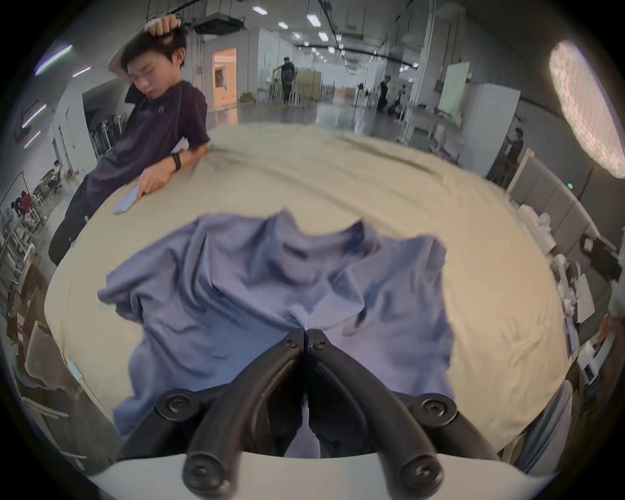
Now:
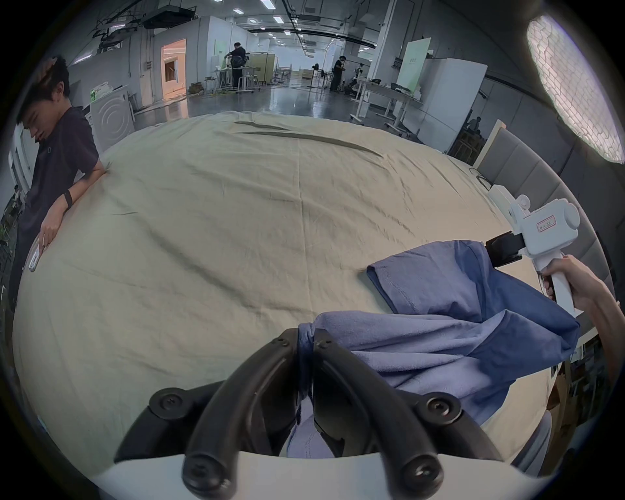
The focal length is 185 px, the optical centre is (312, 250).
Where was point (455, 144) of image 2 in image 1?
[492, 169]
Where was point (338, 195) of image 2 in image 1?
[429, 199]
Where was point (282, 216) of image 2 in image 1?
[407, 204]
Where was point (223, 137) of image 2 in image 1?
[335, 147]
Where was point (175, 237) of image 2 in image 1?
[349, 202]
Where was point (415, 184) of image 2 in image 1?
[467, 199]
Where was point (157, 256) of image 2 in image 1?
[341, 210]
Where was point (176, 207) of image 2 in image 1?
[337, 186]
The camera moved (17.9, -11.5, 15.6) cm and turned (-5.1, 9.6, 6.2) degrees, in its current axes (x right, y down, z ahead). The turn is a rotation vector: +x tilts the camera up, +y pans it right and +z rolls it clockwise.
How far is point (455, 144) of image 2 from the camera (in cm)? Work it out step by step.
In image 1: (492, 169)
Lens distortion: too large to triangulate
Depth: about 180.1 cm
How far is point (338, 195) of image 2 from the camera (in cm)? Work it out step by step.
In image 1: (429, 199)
Lens distortion: too large to triangulate
Depth: about 29.6 cm
